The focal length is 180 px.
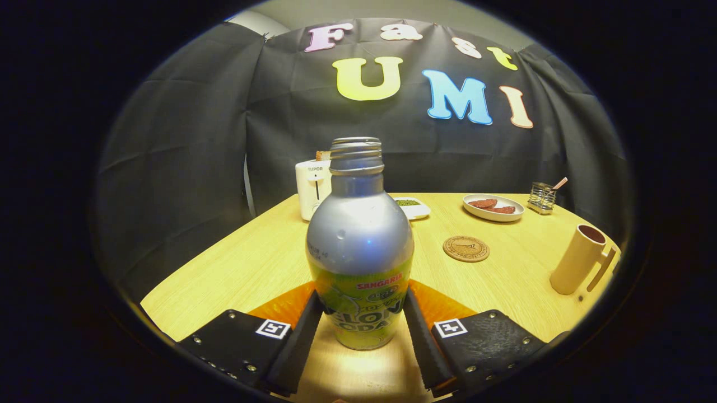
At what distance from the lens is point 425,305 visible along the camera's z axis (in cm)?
9.7

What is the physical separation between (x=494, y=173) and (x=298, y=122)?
923mm

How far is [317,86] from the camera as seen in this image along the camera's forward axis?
1.941ft

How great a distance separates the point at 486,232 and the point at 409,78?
2.433 feet

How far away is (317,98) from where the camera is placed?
0.61 meters

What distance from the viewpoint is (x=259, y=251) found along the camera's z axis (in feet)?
0.98

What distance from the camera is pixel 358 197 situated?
0.300 feet

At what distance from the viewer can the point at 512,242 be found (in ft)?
0.92

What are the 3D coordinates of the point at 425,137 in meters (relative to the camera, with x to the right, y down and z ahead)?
(0.250, -0.330, 0.664)

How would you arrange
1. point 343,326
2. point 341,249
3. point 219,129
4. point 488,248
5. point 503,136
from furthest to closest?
point 503,136 → point 219,129 → point 488,248 → point 343,326 → point 341,249

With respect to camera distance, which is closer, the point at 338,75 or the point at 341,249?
the point at 341,249

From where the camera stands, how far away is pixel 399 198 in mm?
572

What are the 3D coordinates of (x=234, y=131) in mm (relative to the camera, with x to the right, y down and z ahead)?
(-581, -399, 597)

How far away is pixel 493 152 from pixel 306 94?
0.89m

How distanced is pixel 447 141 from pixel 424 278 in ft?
2.19

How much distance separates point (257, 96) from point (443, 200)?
0.96 meters

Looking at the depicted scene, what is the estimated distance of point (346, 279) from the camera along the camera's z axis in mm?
85

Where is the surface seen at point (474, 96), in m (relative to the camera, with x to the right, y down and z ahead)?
(0.509, -0.597, 0.573)

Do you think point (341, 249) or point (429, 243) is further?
point (429, 243)

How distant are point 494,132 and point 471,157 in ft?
0.71

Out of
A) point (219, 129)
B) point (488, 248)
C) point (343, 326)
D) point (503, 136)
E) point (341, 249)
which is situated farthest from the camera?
point (503, 136)

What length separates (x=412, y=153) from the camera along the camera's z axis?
688mm
